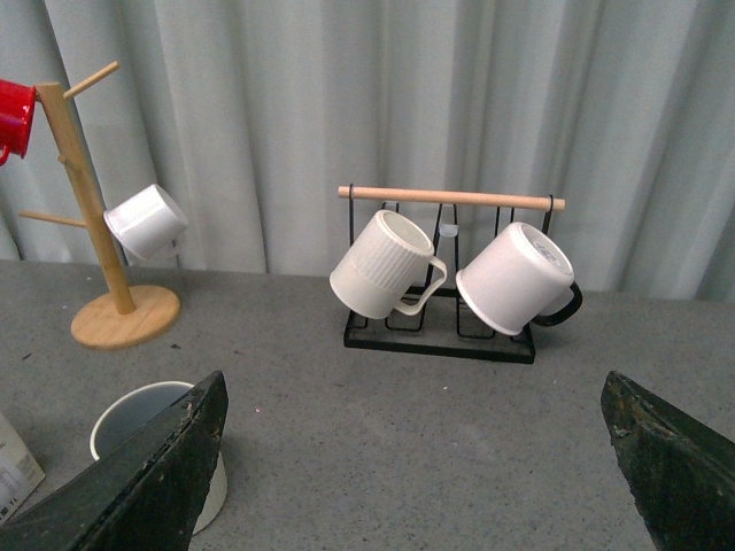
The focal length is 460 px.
**I'd like the distance from the camera to the spot at (665, 47). Measure in mm.**
approx. 505 mm

**Which of the two, the spot at (581, 224) or the spot at (31, 356), is further from the camera?**
the spot at (581, 224)

**Is the gap between the camera and the spot at (6, 179) smaller than 510 mm?**
no

**How far off is the spot at (279, 332) from whoever took this picture (mm)?**
approx. 579 mm

**distance from the spot at (139, 218) to the spot at (581, 224) (mm)?**
approx. 576 mm

**Is the spot at (643, 157) at less than 400 mm from the camera?**
no

